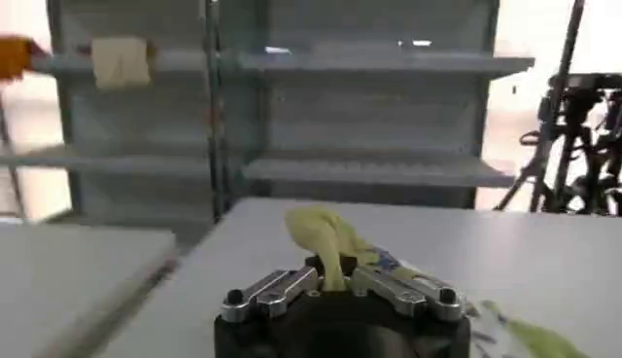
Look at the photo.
Can you tell me whether the surface at <190, 85> or the surface at <482, 177> is closer to the camera?
Answer: the surface at <482, 177>
Can you tell me whether the surface at <327, 64> or the surface at <605, 299> is closer to the camera?
Answer: the surface at <605, 299>
I'd like the distance from the camera to the surface at <342, 111>. Report lengths in feet.
Answer: around 4.5 ft
What's the range from the camera to the surface at <181, 103> in feet?
Answer: around 4.6 ft
the depth at the surface at <370, 156> in feet?
Answer: around 4.2 ft
How distant is the surface at <327, 64> from the surface at <342, 111> in feet?
Answer: around 1.3 ft
